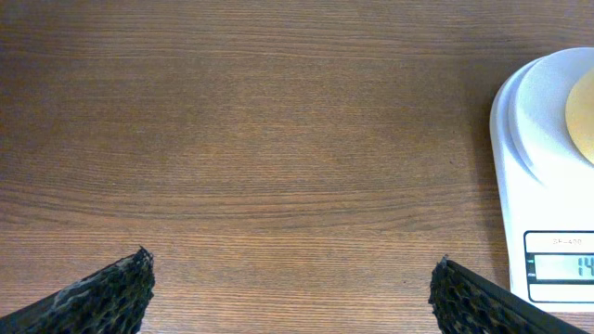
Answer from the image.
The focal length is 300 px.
Q1. What is the remaining forward travel for the fingers to reach the scale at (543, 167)? Use a full sentence.
A1. The gripper's remaining advance to be level with the scale is 5.7 in.

Q2. How much left-right adjustment before the fingers are lined up with the scale? Use a full sentence.
A2. For the fingers to line up with the scale, the hand should shift 7.7 in to the right.

